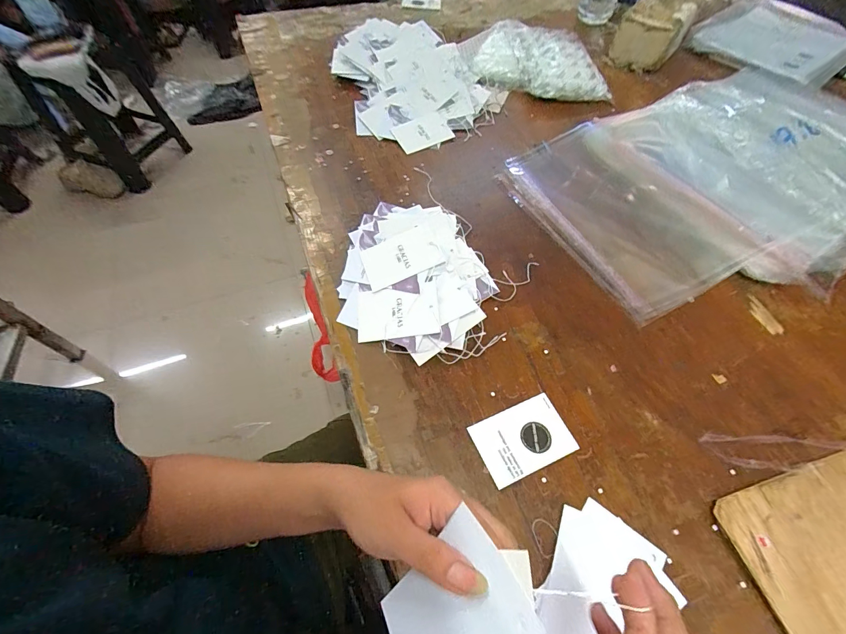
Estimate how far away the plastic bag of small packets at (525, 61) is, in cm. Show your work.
Edge pixels: (458, 45), (601, 74)
Real size ≈ 27.3 cm
Size in pixels = √((601 − 458)² + (74 − 45)²) = 146 px
Focal length ≈ 380 px
Distance from the camera = focal length × real size / size in pixels = 380 × 27.3 / 146 = 71.1 cm
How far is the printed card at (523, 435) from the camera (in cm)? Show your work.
Edge pixels: (482, 460), (562, 419)
Real size ≈ 8.7 cm
Size in pixels = √((562 − 482)² + (460 − 419)²) = 90 px
Distance from the camera = focal length × real size / size in pixels = 380 × 8.7 / 90 = 36.7 cm
